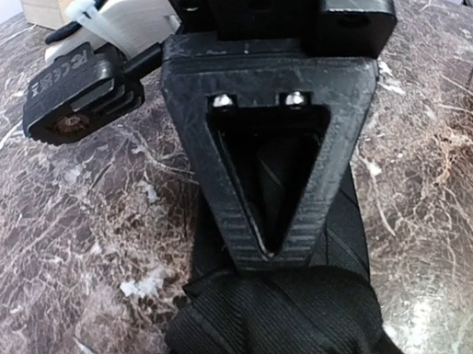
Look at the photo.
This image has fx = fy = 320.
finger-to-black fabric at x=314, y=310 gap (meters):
0.03
